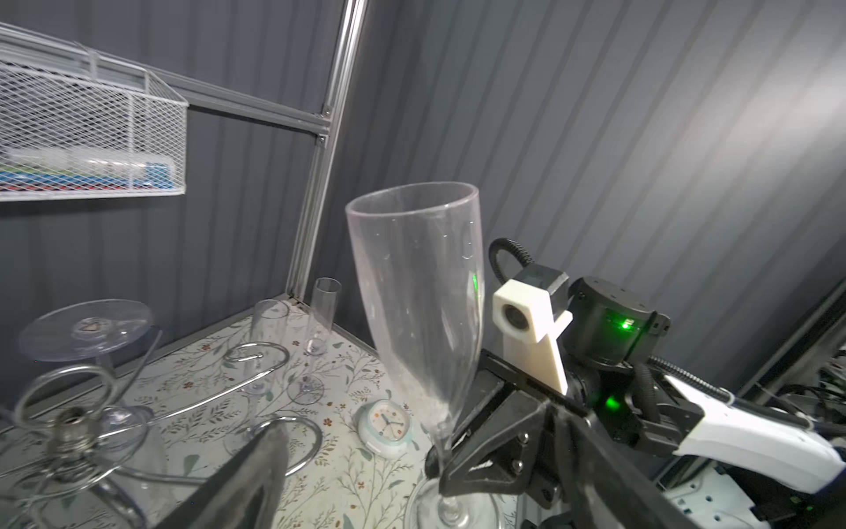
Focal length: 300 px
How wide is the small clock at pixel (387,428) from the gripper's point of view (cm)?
Approximately 11.4 centimeters.
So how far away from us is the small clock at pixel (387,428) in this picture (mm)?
The camera is 574 millimeters from the small clock at pixel (387,428).
